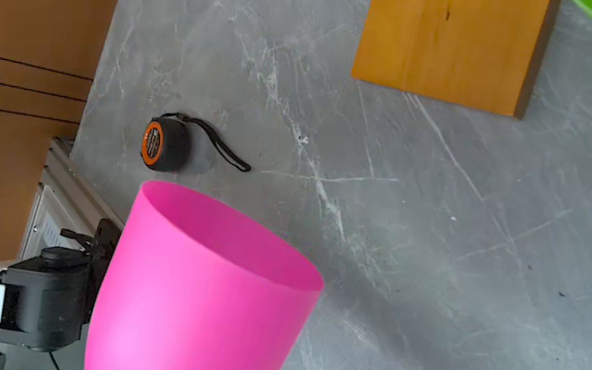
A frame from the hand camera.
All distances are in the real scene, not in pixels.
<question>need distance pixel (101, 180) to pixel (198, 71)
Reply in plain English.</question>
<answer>approx 22.3 cm</answer>
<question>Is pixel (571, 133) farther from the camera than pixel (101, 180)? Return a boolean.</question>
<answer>False</answer>
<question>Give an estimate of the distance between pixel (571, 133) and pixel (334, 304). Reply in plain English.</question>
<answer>Around 20.0 cm, point to point.</answer>
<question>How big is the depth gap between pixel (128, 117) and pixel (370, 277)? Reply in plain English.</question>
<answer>It's 21.6 cm farther away.</answer>
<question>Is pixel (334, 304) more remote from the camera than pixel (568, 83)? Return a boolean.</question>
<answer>True</answer>
